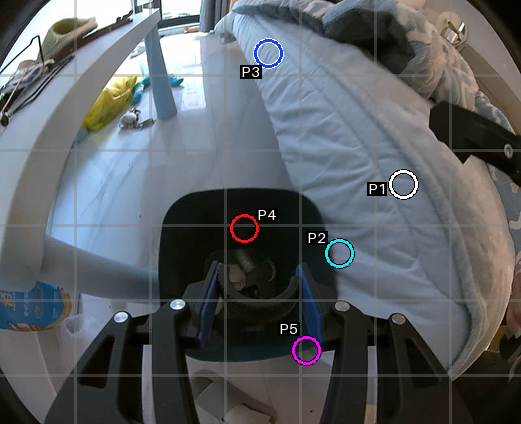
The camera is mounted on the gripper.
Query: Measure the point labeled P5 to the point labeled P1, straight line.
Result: 0.215m
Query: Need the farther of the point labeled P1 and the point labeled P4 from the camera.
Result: the point labeled P4
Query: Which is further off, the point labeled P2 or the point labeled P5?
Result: the point labeled P2
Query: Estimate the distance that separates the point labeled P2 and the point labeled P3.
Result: 0.510m
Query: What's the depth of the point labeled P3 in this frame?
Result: 0.400m
